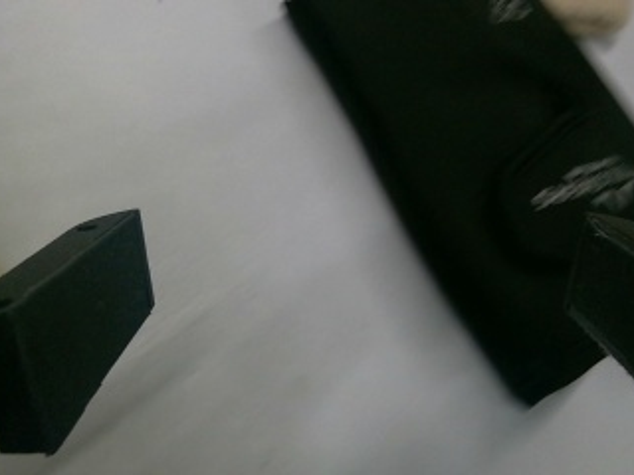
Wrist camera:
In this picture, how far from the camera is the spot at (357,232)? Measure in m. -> 0.151 m
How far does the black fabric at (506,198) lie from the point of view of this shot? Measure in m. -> 0.160 m
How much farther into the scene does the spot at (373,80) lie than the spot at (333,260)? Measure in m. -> 0.034 m
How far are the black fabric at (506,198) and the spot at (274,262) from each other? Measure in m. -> 0.090 m
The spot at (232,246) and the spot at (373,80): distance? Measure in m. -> 0.094 m
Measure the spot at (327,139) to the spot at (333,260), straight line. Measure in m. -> 0.051 m
